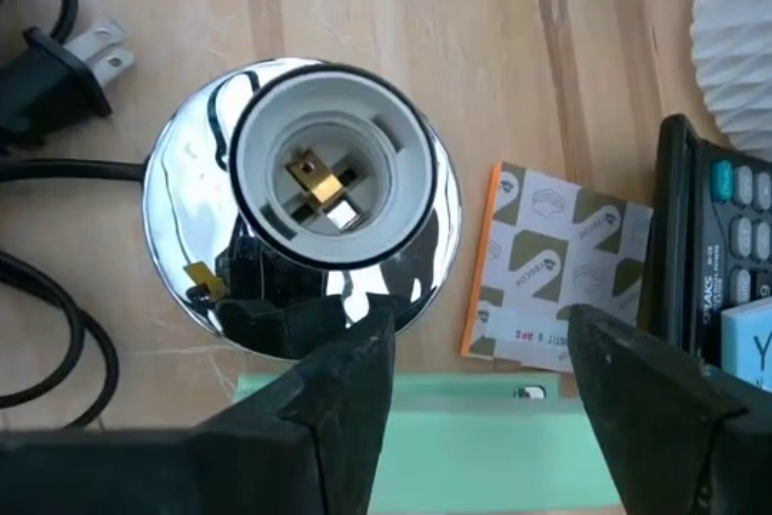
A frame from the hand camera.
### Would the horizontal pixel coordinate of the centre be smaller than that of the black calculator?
Yes.

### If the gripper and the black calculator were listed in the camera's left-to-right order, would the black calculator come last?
Yes.

